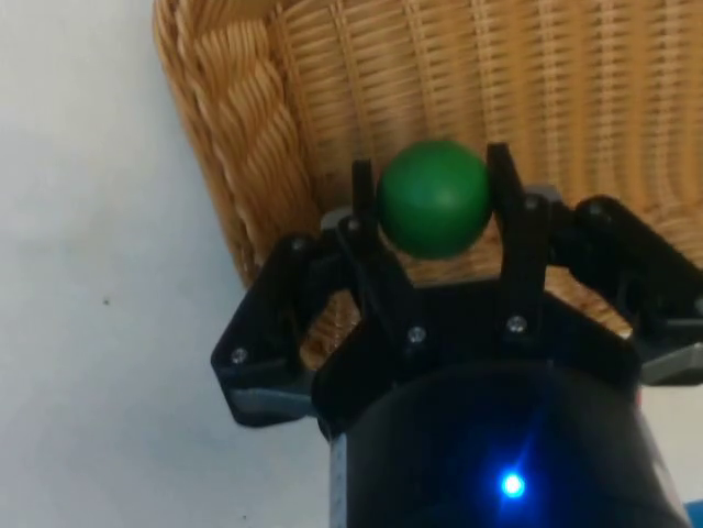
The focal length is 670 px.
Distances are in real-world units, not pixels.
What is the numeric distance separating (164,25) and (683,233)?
0.240 metres

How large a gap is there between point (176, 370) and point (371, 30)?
0.219m

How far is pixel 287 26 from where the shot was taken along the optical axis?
10.82 inches

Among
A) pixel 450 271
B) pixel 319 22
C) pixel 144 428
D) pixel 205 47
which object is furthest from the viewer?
pixel 144 428

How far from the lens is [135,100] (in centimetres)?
30.2

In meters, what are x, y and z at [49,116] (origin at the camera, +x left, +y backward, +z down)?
(0.138, -0.305, -0.072)

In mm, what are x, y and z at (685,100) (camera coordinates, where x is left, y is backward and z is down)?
(-144, -292, -76)

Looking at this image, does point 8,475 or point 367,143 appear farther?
point 8,475

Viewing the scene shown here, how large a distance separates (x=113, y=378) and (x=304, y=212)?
0.167 meters

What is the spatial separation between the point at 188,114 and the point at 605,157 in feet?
0.607

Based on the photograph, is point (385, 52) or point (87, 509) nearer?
point (385, 52)

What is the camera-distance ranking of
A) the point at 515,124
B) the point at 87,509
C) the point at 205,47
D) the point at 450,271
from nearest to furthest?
the point at 205,47
the point at 515,124
the point at 450,271
the point at 87,509

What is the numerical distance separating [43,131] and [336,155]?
0.135 meters

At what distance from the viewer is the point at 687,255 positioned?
12.01 inches

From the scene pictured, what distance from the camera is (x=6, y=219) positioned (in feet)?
1.092

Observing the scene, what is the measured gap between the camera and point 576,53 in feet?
0.920

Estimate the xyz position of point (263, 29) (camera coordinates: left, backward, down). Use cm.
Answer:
(3.7, -27.1, -10.0)

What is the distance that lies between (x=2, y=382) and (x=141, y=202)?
0.150m

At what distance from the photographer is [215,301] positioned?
1.180 feet

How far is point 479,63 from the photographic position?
11.07 inches

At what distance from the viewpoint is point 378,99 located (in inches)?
11.34

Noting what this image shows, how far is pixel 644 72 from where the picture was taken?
0.935 ft
